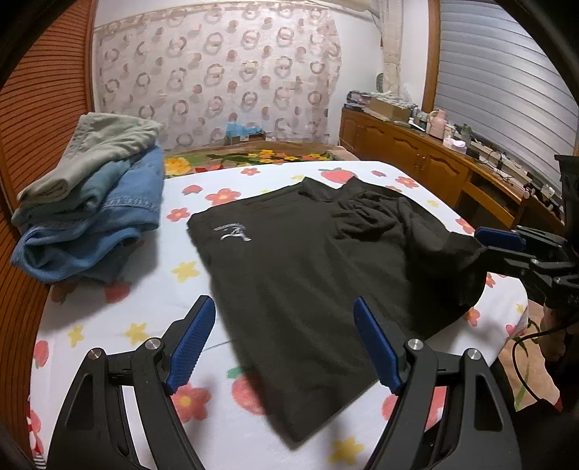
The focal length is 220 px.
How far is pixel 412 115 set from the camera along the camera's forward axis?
148.7cm

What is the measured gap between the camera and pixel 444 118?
121.5 cm

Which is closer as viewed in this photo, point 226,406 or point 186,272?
point 226,406

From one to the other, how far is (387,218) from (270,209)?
159 millimetres

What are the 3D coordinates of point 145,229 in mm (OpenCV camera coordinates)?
(-149, -14, 208)

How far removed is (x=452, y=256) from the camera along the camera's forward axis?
0.161m

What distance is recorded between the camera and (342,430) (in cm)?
11.1

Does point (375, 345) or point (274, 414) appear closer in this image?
point (375, 345)

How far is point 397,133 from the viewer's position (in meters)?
1.425

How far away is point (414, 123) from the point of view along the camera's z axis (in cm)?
145.8

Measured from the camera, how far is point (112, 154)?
0.171 m

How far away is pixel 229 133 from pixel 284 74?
762mm

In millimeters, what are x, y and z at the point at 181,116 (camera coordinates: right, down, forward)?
(-911, -1129, 1615)

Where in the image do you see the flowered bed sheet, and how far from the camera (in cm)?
(119,318), 16.3 cm

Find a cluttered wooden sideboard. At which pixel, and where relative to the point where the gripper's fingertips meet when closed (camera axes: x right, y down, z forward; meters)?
[416,155], offset (0.947, -0.657, 1.178)

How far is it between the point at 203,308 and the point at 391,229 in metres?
0.251

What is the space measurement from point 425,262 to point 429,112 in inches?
80.98

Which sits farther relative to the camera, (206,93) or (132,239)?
(206,93)

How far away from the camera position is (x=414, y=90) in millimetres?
1456
